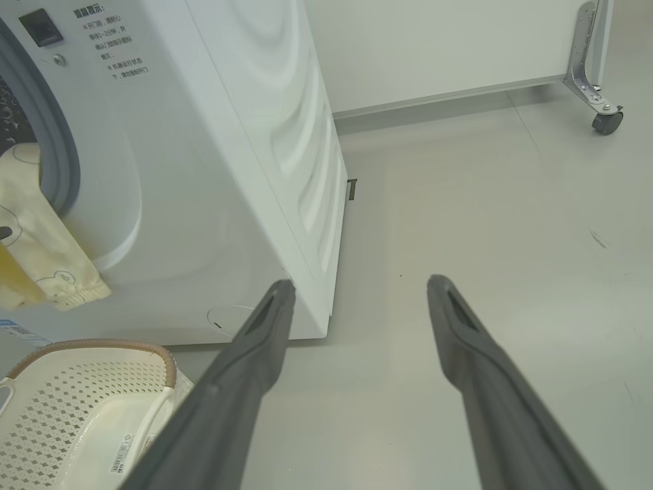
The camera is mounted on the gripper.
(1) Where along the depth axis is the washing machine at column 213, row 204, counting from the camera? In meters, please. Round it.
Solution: 0.32
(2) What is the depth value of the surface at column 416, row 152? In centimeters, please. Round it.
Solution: 77
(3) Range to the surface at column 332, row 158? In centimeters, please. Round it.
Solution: 63
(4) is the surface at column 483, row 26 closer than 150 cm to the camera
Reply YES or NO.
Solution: YES.
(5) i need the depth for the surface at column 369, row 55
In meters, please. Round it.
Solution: 0.70
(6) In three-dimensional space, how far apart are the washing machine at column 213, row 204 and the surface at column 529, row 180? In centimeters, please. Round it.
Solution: 59
